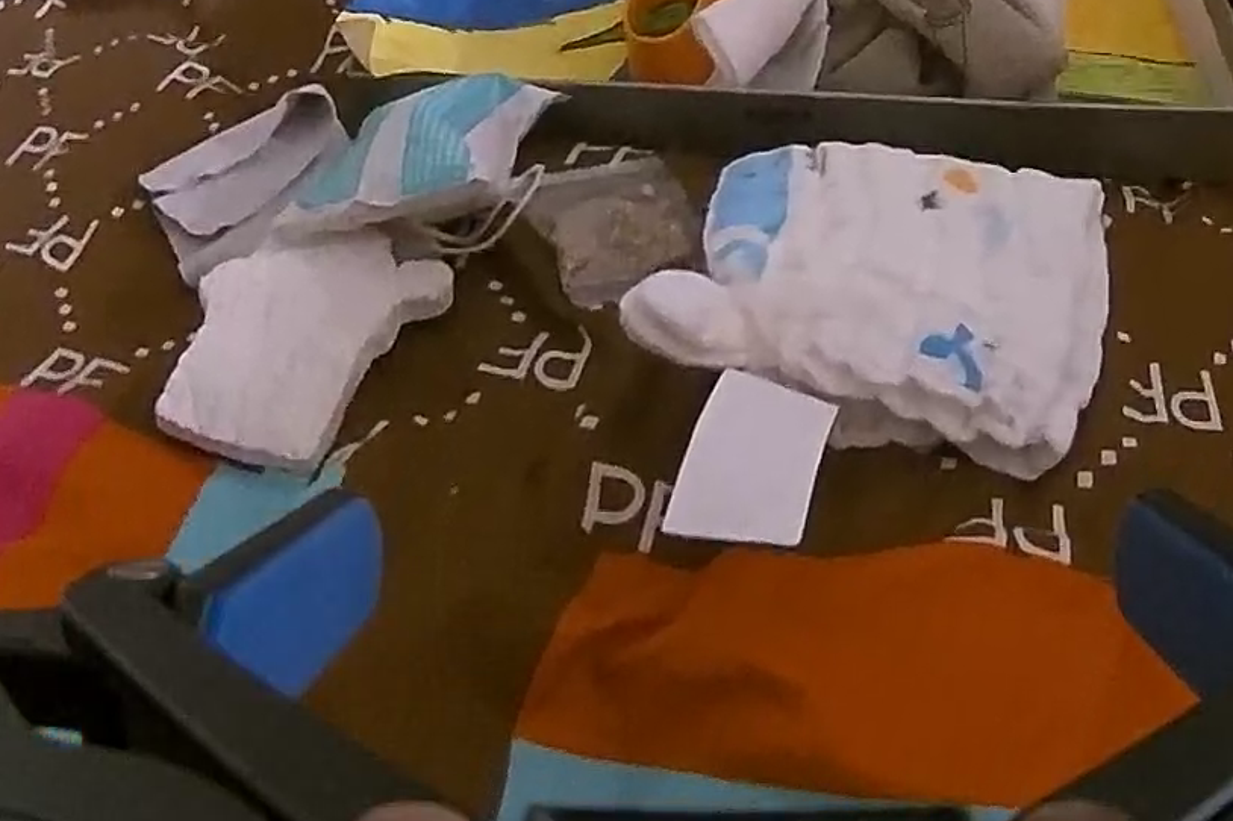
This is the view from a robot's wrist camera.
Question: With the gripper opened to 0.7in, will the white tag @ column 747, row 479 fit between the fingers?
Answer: no

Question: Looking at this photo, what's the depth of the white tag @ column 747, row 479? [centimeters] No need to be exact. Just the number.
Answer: 28

